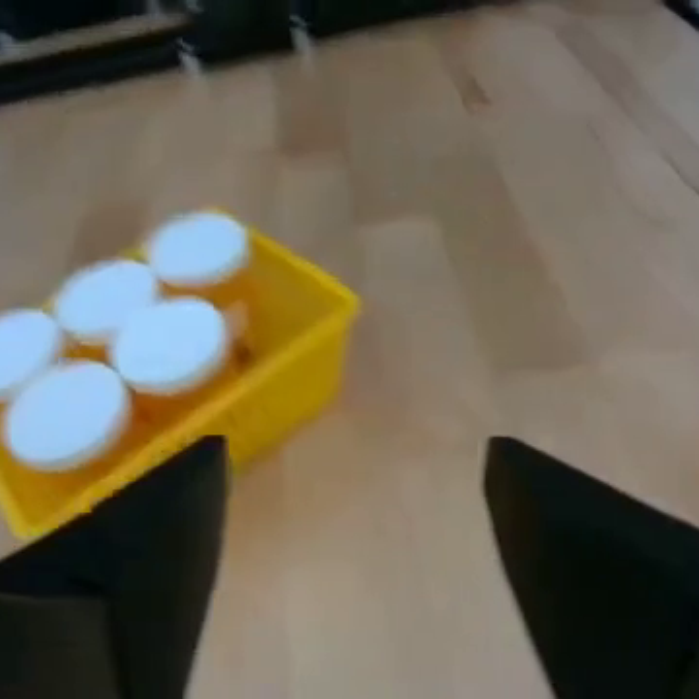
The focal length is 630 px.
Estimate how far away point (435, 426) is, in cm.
26.7
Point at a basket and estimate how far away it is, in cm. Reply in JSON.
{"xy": [282, 389], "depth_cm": 24.7}
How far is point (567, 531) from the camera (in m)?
0.08
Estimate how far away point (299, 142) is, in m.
0.46
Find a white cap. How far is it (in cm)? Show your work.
Location: (66, 416)
Edge pixels: (12, 454), (121, 381)
Size in the image = sqrt((121 - 12)^2 + (454 - 381)^2) = 131 px
True size: about 4.3 cm
Distance from the camera = focal length * true size / size in the image = 630 * 4.3 / 131 = 20.7 cm
